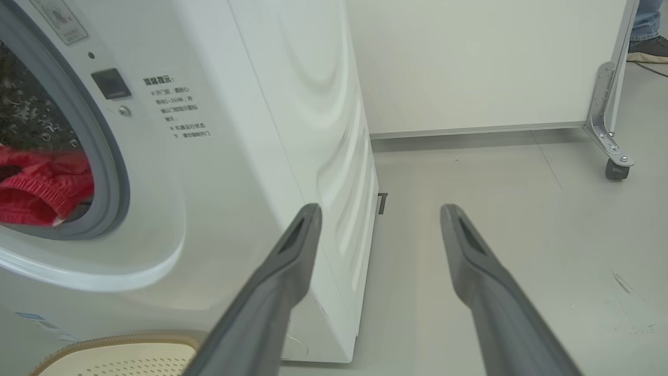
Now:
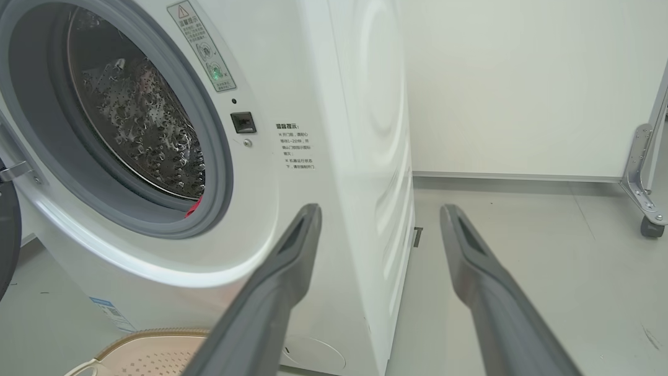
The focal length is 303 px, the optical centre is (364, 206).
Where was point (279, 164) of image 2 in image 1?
[165, 134]
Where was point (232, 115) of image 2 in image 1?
[94, 75]
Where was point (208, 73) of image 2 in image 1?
[48, 19]
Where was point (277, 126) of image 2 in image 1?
[145, 81]
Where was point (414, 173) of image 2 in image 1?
[372, 135]
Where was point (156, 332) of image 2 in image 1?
[90, 344]
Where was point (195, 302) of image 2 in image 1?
[127, 307]
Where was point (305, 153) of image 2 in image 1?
[192, 116]
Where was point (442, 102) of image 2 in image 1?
[394, 53]
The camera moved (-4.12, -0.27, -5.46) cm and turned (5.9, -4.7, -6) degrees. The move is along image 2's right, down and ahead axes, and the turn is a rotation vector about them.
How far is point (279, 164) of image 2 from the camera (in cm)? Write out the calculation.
In image 1: (165, 134)
Lens distortion: small
Without the rotation = (165, 134) rotated by (-5.9, 4.7, 6) degrees = (209, 151)
Shift in x = 209 - 279 = -70 px
Pixels from centre = 209 - 364 = -155 px
Depth = (focal length * move right - pixels from centre * move ahead) / shift = (303 * (-4.12) - (-155) * (-5.46)) / (-70) = (-1248.36 - 846.3) / (-70) = -2094.66 / (-70) = 29.9 cm
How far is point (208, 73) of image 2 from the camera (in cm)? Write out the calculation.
In image 1: (48, 19)
Lens distortion: too large to triangulate
Depth by eye: about 28.3 cm
